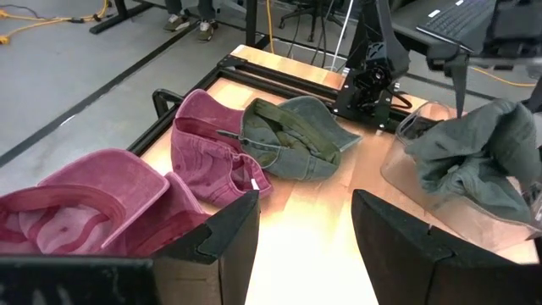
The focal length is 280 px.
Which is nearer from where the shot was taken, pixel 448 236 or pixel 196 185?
pixel 448 236

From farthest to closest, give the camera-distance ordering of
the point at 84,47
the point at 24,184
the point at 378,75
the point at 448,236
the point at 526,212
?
the point at 84,47, the point at 24,184, the point at 378,75, the point at 526,212, the point at 448,236

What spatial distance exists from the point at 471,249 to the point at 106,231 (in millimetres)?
441

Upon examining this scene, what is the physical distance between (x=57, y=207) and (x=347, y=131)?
1.795ft

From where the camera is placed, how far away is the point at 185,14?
8.679ft

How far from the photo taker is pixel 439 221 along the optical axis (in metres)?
0.49

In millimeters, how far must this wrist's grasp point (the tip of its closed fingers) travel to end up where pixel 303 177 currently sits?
382

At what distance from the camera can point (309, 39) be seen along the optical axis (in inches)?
103.67

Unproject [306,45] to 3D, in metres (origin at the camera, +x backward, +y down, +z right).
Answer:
(-2.552, -1.023, 0.304)

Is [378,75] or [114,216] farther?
[378,75]

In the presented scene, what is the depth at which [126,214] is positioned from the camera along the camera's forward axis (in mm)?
407

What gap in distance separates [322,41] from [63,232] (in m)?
2.66

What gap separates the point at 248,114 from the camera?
0.55m

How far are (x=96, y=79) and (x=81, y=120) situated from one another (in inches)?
17.83

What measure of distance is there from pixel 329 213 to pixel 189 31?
2.66 meters

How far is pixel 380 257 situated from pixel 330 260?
1.220 feet

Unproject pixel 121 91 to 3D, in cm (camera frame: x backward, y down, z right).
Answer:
(-195.4, -45.9, -109.0)

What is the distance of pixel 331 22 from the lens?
9.363 feet

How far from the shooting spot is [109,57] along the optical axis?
221.2 cm

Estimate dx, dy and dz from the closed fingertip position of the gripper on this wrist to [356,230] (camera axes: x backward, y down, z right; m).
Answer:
(0.007, 0.009, 0.021)

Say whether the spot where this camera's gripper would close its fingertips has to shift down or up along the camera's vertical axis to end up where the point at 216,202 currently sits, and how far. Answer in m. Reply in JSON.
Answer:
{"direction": "down", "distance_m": 0.059}

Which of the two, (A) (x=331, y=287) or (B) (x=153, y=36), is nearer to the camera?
(A) (x=331, y=287)

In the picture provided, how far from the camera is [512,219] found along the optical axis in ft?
1.25

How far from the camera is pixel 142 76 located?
2.09m

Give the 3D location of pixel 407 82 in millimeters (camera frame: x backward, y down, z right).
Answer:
(-2244, -596, 1104)

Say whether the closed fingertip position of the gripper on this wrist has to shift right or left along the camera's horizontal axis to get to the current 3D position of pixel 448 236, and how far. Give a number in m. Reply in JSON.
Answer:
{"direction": "right", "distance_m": 0.035}

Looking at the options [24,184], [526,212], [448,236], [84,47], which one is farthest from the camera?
[84,47]
